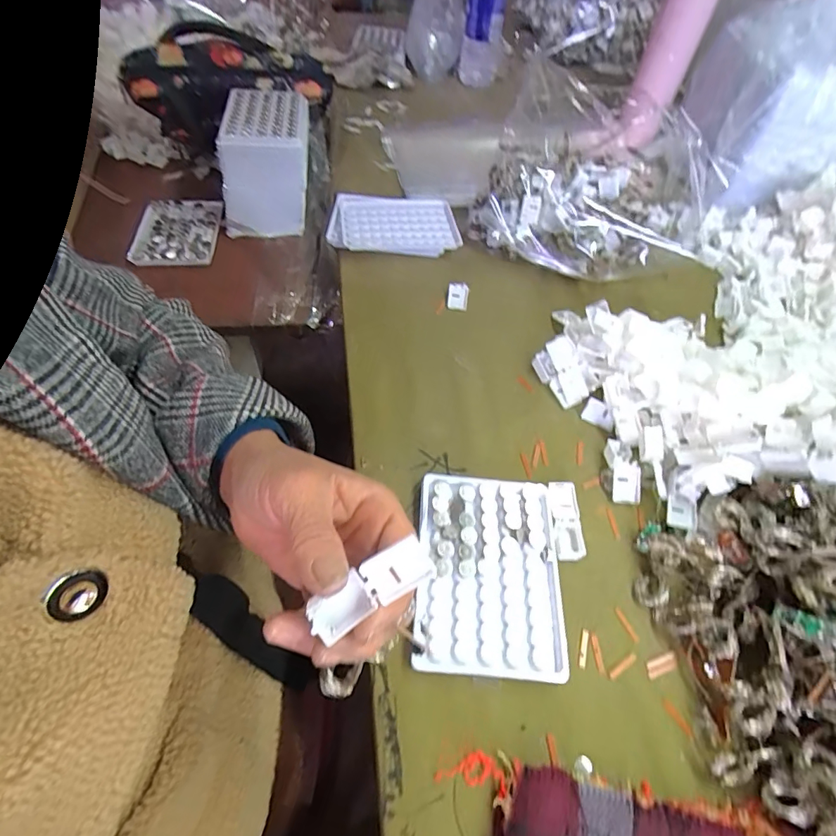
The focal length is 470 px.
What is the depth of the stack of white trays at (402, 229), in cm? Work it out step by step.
Opposite edges: (326, 230), (462, 240)
True size ≈ 15.8 cm
Apparent size = √((462 − 326)² + (240 − 230)²) = 136 px
Distance = focal length × true size ÷ apparent size = 470 × 15.8 ÷ 136 = 54.6 cm
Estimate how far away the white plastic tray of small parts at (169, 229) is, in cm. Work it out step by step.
Opposite edges: (134, 233), (218, 233)
True size ≈ 10.3 cm
Apparent size = 218 − 134 = 84 px
Distance = focal length × true size ÷ apparent size = 470 × 10.3 ÷ 84 = 57.6 cm
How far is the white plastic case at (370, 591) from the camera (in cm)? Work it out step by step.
Opposite edges: (310, 631), (428, 551)
True size ≈ 6.0 cm
Apparent size = √((428 − 310)² + (631 − 551)²) = 143 px
Distance = focal length × true size ÷ apparent size = 470 × 6.0 ÷ 143 = 19.7 cm
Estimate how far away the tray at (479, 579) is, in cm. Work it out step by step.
Opposite edges: (488, 478), (488, 677)
True size ≈ 13.4 cm
Apparent size = 677 − 478 = 199 px
Distance = focal length × true size ÷ apparent size = 470 × 13.4 ÷ 199 = 31.6 cm
